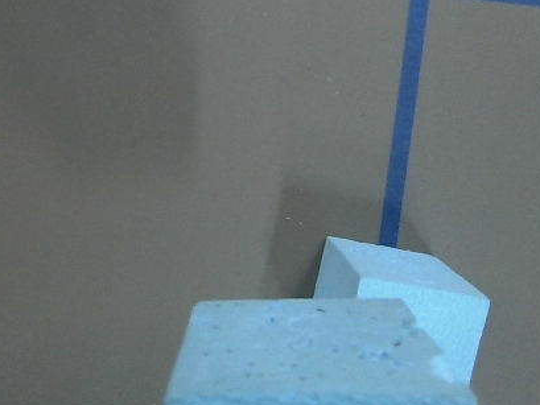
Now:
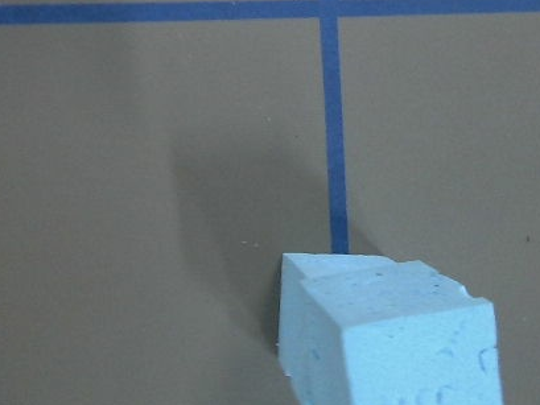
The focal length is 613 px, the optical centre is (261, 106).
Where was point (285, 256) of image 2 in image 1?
[329, 240]
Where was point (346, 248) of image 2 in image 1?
[394, 240]
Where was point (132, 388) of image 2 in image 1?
[155, 343]
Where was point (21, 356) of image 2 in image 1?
[49, 293]
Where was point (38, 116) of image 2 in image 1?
[100, 53]
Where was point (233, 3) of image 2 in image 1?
out of view
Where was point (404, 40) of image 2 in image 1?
[497, 31]
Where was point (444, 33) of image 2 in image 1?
out of view
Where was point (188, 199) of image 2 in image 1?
[240, 163]
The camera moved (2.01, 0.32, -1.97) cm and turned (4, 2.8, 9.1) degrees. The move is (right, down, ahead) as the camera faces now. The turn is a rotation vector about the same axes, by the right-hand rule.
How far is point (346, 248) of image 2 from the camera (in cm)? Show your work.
In image 1: (394, 240)
Lens distortion: small
Corrected for the turn = (394, 240) rotated by (-4, -2.8, -9.1) degrees = (388, 263)
Parallax in x = 388 - 346 = 42 px
Pixels from centre = 388 - 261 = 127 px
Depth = (focal length · move right - pixels from centre · move ahead) / parallax = (613 · 2.01 - 127 · (-1.97)) / 42 = (1232.13 - (-250.19)) / 42 = 1482.32 / 42 = 35.3 cm
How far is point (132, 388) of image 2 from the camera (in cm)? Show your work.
In image 1: (155, 343)
Lens distortion: small
Corrected for the turn = (155, 343) rotated by (-4, -2.8, -9.1) degrees = (164, 413)
Parallax in x = 164 - 132 = 32 px
Pixels from centre = 164 - 261 = -97 px
Depth = (focal length · move right - pixels from centre · move ahead) / parallax = (613 · 2.01 - (-97) · (-1.97)) / 32 = (1232.13 - 191.09) / 32 = 1041.04 / 32 = 32.5 cm
